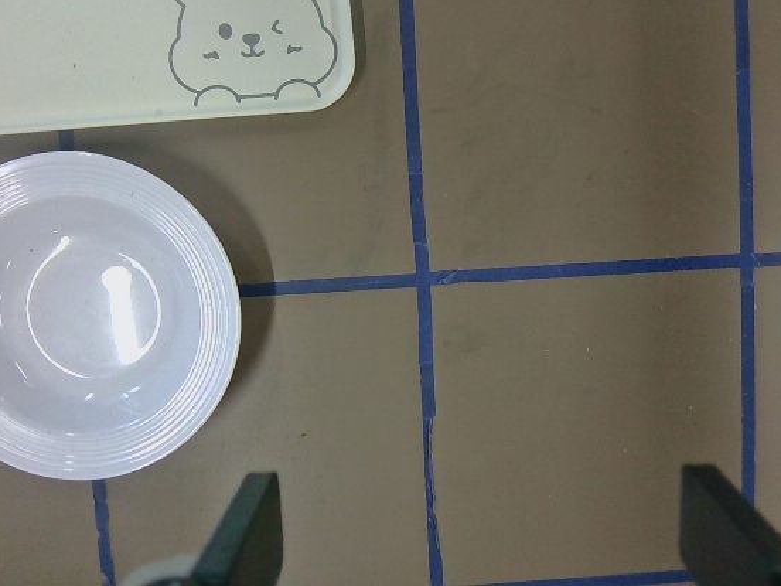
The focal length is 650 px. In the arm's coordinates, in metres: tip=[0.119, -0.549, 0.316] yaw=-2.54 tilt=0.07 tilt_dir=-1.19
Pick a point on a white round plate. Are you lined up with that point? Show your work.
White round plate: at (105, 296)
Where the gripper would land: (438, 316)
Error right in the picture ≈ -0.238 m
Error up in the picture ≈ 0.019 m
Picture right, in the arm's axes = (cos(yaw), sin(yaw)) = (cos(-2.54), sin(-2.54)) = (-0.824, -0.566)
Picture up, in the arm's axes = (-sin(yaw), cos(yaw)) = (0.566, -0.824)
Move = error right × picture right + error up × picture up = -0.238 × (-0.824, -0.566) + 0.019 × (0.566, -0.824) = (0.207, 0.119) m
New position = tip + move = (0.119, -0.549) + (0.207, 0.119) = (0.326, -0.430) m
Length of the move = √(0.207² + 0.119²) = 0.239 m
Lined up (within 0.02 m)? 0.239 ≥ 0.02, so no
